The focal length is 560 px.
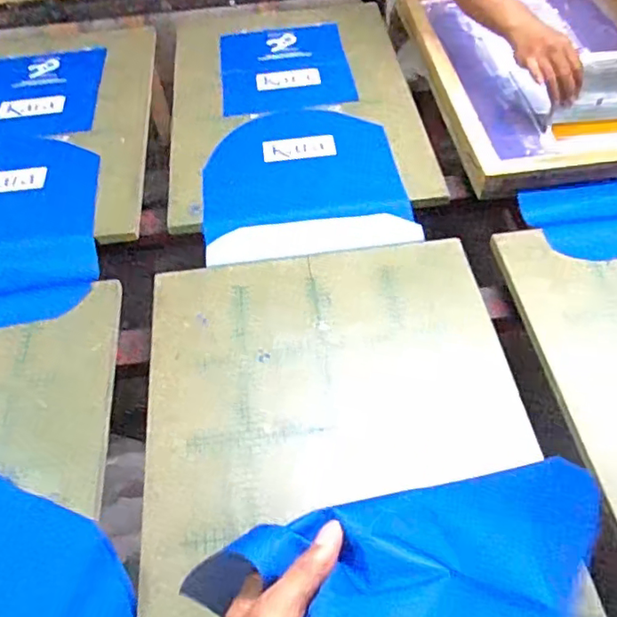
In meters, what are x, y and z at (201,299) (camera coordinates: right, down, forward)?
(-0.150, -0.013, 0.792)

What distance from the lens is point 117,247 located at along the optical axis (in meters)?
0.888

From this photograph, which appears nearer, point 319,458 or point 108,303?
point 319,458

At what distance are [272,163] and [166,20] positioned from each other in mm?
576

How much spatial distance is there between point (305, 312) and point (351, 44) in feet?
2.217

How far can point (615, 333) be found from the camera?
722mm

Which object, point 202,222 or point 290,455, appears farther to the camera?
point 202,222

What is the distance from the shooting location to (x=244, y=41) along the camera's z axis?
1207 mm

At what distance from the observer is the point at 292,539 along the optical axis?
31.1 centimetres

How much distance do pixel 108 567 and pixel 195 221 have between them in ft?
1.671

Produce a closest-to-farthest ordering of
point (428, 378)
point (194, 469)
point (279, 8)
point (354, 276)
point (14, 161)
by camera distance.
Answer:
1. point (194, 469)
2. point (428, 378)
3. point (354, 276)
4. point (14, 161)
5. point (279, 8)

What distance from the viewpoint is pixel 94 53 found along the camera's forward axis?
1191 mm

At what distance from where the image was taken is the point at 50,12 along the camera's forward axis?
4.121 feet

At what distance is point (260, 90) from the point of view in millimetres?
1096

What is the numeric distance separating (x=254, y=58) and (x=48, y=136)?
436 mm

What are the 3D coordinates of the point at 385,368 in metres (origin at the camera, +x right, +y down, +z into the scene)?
(0.098, 0.077, 0.720)

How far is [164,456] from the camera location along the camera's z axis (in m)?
0.643

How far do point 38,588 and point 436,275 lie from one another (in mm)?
594

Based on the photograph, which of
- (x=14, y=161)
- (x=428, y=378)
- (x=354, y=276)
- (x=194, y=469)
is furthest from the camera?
(x=14, y=161)

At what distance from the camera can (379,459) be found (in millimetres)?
654

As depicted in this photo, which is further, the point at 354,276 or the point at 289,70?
the point at 289,70

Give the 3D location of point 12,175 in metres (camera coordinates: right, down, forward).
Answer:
(-0.509, -0.229, 0.971)

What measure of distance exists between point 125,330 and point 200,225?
0.198 meters
